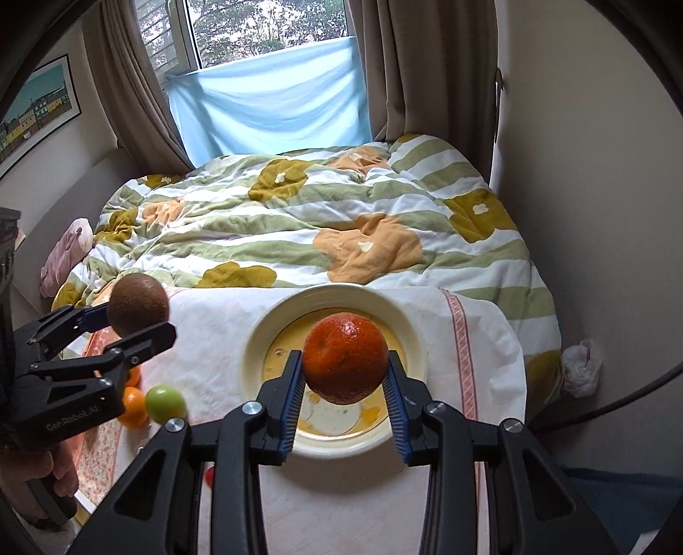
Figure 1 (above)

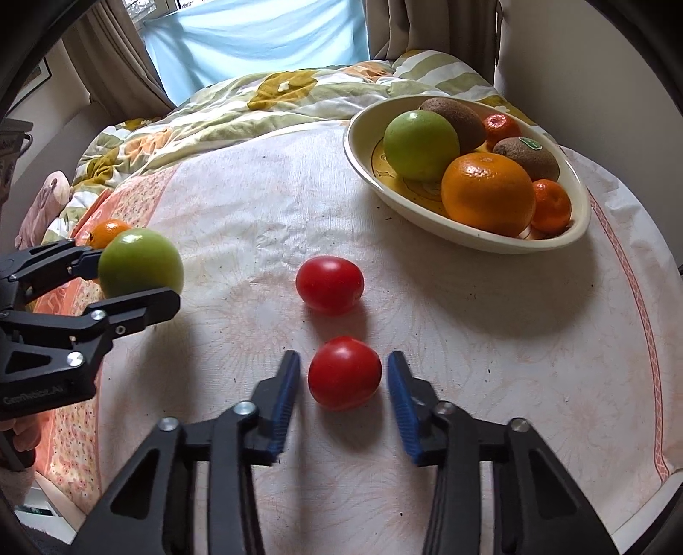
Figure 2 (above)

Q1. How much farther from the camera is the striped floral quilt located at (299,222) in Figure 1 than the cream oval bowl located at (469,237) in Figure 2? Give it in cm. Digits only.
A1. 63.8

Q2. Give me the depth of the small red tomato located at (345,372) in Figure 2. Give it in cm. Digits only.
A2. 10.1

